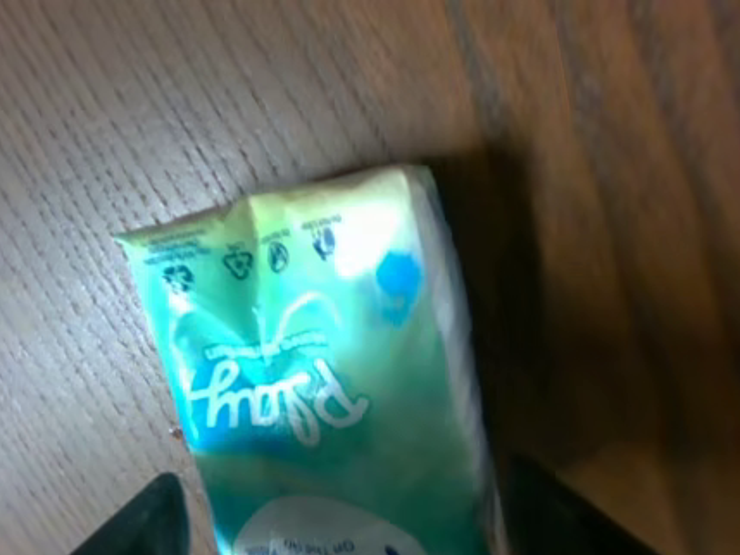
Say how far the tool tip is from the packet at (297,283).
4.1 cm.
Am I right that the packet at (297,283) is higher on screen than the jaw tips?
Yes.
